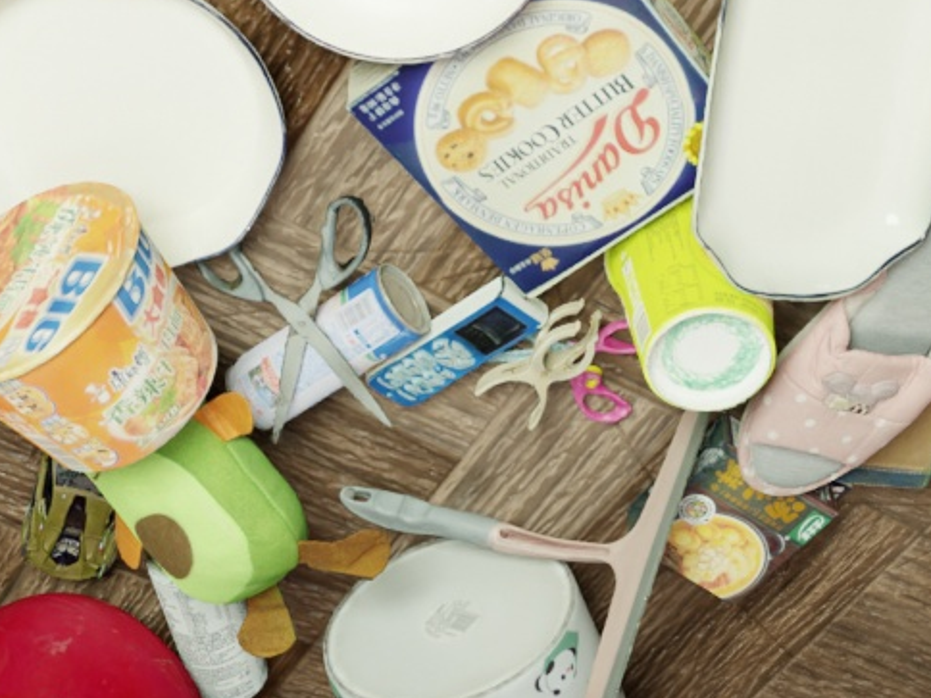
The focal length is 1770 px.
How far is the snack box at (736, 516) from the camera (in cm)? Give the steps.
Opposite edges: (665, 564), (845, 488)
Physical size across the view: about 14.1 cm
Size in pixels = sqrt((845 - 665)^2 + (564 - 488)^2) = 195 px
Distance = focal length * physical size / size in pixels = 1770 * 14.1 / 195 = 128.0 cm
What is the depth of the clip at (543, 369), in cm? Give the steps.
Opposite edges: (474, 393), (602, 313)
Physical size across the view: about 10.0 cm
Size in pixels = sqrt((602 - 474)^2 + (393 - 313)^2) = 151 px
Distance = focal length * physical size / size in pixels = 1770 * 10.0 / 151 = 117.2 cm
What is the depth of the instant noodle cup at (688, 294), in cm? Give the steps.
Opposite edges: (636, 230), (747, 401)
Physical size across the view: about 12.7 cm
Size in pixels = sqrt((747 - 636)^2 + (401 - 230)^2) = 204 px
Distance = focal length * physical size / size in pixels = 1770 * 12.7 / 204 = 110.2 cm
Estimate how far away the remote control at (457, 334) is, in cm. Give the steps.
Opposite edges: (383, 397), (534, 299)
Physical size across the view: about 11.9 cm
Size in pixels = sqrt((534 - 383)^2 + (397 - 299)^2) = 180 px
Distance = focal length * physical size / size in pixels = 1770 * 11.9 / 180 = 117.0 cm
